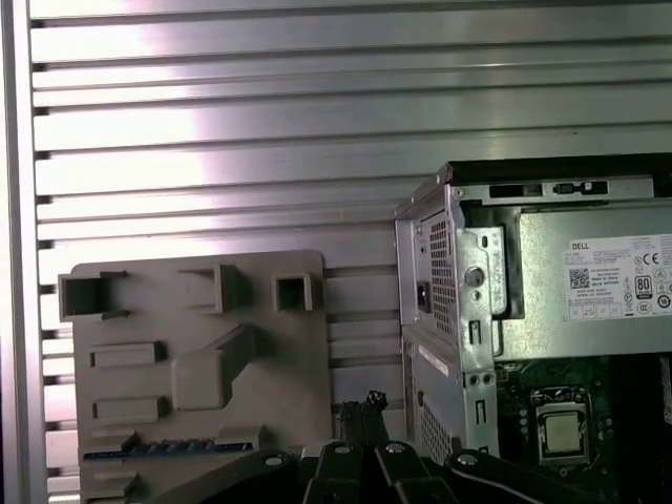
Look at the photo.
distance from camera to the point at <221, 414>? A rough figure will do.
Around 14 inches.
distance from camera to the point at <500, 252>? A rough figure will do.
Around 8 inches.
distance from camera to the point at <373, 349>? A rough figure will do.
Around 14 inches.
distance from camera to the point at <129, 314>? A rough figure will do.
Around 14 inches.
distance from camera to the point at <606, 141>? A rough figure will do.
Around 15 inches.
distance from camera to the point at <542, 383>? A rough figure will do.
Around 14 inches.
